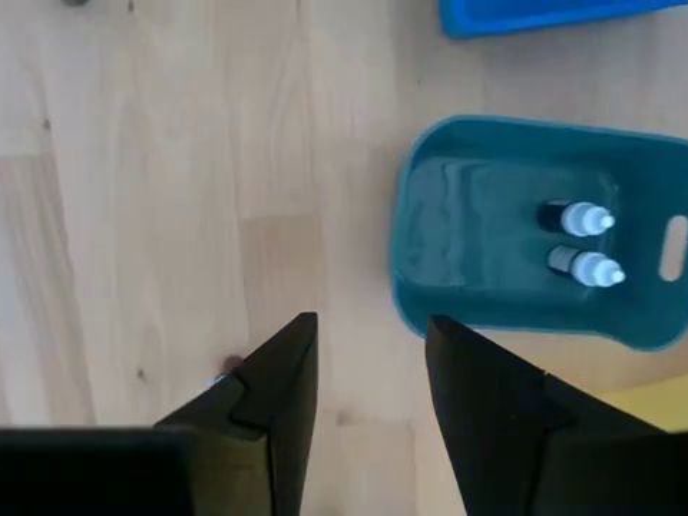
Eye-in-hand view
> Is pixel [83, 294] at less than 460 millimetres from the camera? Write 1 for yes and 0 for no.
1
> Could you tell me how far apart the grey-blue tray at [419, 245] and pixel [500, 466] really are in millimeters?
203
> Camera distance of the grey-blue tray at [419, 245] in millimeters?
270
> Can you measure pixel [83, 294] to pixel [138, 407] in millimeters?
73
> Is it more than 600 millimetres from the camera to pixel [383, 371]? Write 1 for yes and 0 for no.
0
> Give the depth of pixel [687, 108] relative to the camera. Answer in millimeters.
277
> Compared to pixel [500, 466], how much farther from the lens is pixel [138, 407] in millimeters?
199
